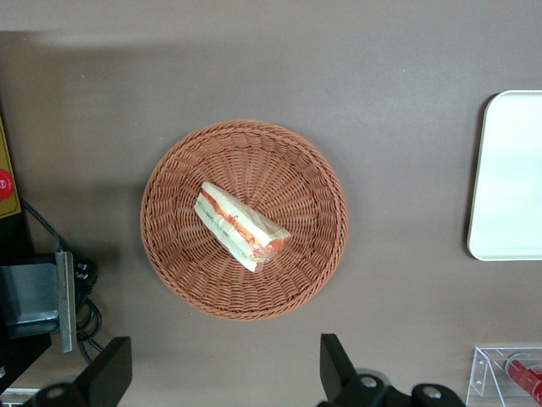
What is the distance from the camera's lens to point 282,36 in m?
0.465

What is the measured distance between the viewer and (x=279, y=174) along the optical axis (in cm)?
48.9

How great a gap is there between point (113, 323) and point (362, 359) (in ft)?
1.429

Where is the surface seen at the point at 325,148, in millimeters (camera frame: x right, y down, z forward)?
(79, -89, 498)

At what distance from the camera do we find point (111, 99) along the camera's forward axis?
47.6 cm

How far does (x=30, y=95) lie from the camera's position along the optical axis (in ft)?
1.550

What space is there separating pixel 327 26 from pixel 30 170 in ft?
1.603

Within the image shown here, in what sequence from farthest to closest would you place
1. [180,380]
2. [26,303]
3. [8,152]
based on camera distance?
[180,380] > [8,152] > [26,303]

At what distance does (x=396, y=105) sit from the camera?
488 millimetres

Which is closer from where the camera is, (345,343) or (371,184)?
(371,184)

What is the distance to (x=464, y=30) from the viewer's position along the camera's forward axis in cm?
46.8

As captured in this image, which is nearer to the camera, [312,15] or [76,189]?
[312,15]

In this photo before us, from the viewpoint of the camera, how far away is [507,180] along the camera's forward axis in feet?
1.684

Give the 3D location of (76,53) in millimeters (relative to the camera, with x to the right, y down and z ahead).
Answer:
(-279, -218, 463)

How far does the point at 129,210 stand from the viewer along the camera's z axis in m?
0.511

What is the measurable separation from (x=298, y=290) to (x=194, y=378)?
0.262m

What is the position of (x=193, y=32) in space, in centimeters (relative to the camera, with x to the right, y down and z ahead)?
(-11.3, -24.7, 46.1)

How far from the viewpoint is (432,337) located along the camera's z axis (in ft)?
1.875

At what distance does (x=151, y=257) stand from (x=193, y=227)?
75mm

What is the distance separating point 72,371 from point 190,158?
0.442m

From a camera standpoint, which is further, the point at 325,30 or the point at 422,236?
the point at 422,236

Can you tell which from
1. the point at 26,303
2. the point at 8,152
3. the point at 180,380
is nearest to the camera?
the point at 26,303

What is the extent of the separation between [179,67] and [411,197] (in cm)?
40.0
